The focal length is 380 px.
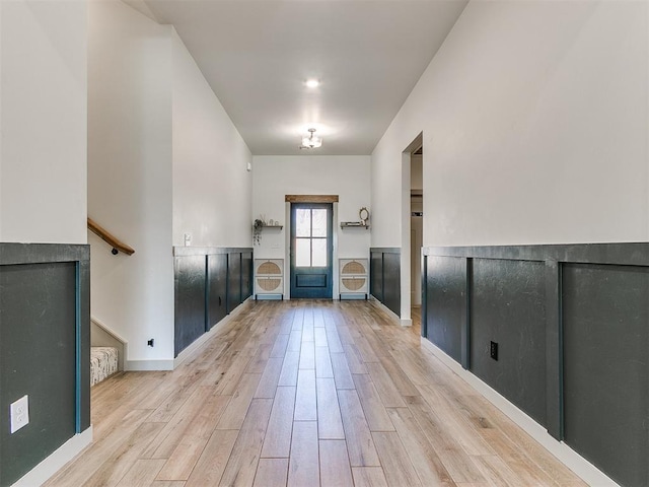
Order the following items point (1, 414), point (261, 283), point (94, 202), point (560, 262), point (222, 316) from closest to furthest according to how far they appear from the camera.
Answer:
point (1, 414), point (560, 262), point (94, 202), point (222, 316), point (261, 283)

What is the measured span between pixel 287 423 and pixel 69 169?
1.68 meters

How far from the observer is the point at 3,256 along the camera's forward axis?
135 cm

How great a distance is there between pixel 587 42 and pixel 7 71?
2.28 m

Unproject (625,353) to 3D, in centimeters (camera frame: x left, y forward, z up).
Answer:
(-110, 137, -40)

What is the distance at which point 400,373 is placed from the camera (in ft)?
9.64

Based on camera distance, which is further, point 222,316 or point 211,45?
point 222,316

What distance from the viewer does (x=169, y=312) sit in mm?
3057

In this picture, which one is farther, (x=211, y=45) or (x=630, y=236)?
(x=211, y=45)

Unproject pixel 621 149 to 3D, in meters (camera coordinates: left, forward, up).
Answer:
(-1.10, 1.40, 0.35)

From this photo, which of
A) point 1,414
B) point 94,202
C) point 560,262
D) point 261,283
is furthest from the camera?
point 261,283

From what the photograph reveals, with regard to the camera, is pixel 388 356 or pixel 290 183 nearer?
pixel 388 356

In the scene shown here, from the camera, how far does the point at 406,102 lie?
15.2 feet

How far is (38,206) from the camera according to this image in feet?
5.06

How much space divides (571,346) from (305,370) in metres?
1.90

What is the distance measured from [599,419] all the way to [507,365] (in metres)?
0.72

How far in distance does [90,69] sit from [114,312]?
1971mm

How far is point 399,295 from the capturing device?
5074 millimetres

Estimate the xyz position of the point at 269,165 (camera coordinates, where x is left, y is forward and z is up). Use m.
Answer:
(1.10, 7.47, 1.54)

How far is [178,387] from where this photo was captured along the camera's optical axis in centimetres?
266

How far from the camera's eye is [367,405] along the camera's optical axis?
233 cm

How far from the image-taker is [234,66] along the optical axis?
12.3 feet

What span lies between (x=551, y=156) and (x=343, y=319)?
3.91 metres
